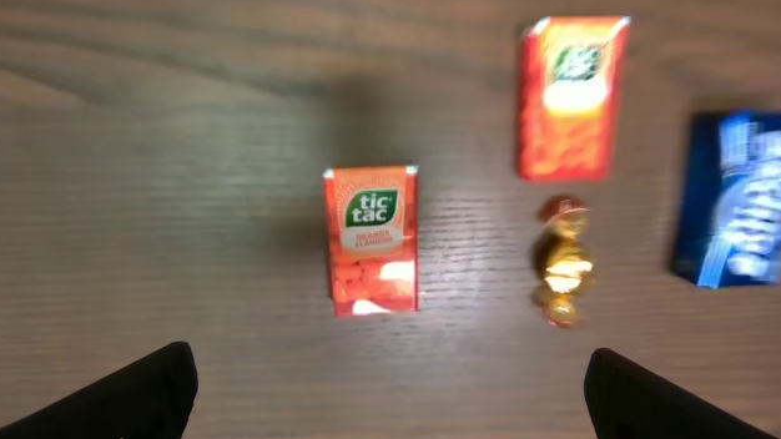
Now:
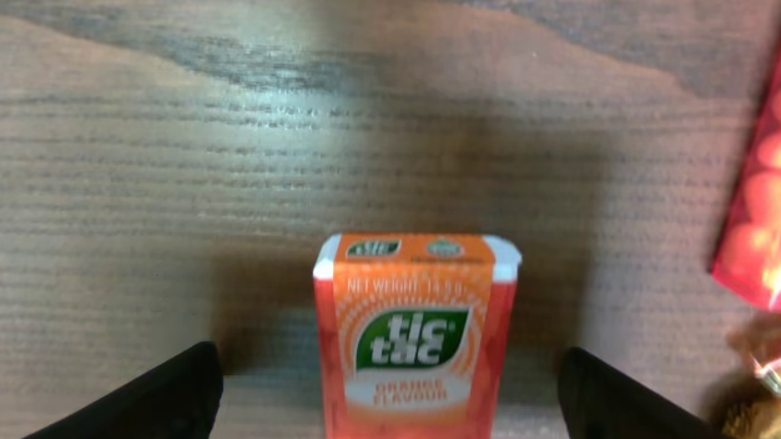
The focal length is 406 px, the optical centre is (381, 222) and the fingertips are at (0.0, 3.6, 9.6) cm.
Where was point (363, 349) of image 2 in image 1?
[349, 215]
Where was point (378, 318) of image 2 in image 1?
[355, 197]
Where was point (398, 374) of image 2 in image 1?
[367, 228]
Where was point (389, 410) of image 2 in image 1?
[364, 250]
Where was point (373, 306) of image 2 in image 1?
[352, 190]
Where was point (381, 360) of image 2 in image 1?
[358, 220]
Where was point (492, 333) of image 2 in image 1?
[409, 202]
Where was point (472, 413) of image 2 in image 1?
[405, 247]
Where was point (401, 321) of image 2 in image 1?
[366, 198]
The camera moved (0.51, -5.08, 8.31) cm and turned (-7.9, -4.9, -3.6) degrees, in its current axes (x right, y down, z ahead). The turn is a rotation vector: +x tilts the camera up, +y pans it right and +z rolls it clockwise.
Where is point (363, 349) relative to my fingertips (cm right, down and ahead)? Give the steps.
In image 1: (349, 215)
Lens distortion: small
With the camera's turn undone = (349, 215) rotated by (7.9, 4.9, 3.6) degrees = (386, 158)
Shift in y = 158 - 349 = -191 px
Pixels from centre = 158 - 222 = -64 px
Depth = (focal length * move down - pixels from centre * move ahead) / shift = (406 * (-5.08) - (-64) * 8.31) / (-191) = (-2062.48 - (-531.84)) / (-191) = -1530.64 / (-191) = 8.0 cm
Right of the camera = (x - centre x) * depth / focal length = (363 - 381) * 8.0 / 406 = -0.4 cm
Down from the camera = (y - centre y) * depth / focal length = (349 - 222) * 8.0 / 406 = 2.5 cm
From the fingertips = (right, down, depth) - fingertips = (-0.4, 2.5, 8.0) - (0.0, 3.6, 9.6) = (-0.4, -1.1, -1.6) cm
Would the fingertips close on that exact spot? maybe
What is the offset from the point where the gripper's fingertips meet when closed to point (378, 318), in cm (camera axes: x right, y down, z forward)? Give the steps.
In image 1: (355, 197)
Lens distortion: small
With the camera's turn undone = (355, 197) rotated by (7.9, 4.9, 3.6) degrees = (393, 140)
Shift in y = 140 - 318 = -178 px
Pixels from centre = 140 - 222 = -82 px
Depth = (focal length * move down - pixels from centre * move ahead) / shift = (406 * (-5.08) - (-82) * 8.31) / (-178) = (-2062.48 - (-681.42)) / (-178) = -1381.06 / (-178) = 7.8 cm
Right of the camera = (x - centre x) * depth / focal length = (378 - 381) * 7.8 / 406 = -0.1 cm
Down from the camera = (y - centre y) * depth / focal length = (318 - 222) * 7.8 / 406 = 1.8 cm
From the fingertips = (right, down, depth) - fingertips = (-0.1, 1.8, 7.8) - (0.0, 3.6, 9.6) = (-0.1, -1.8, -1.8) cm
Would the fingertips close on that exact spot? no
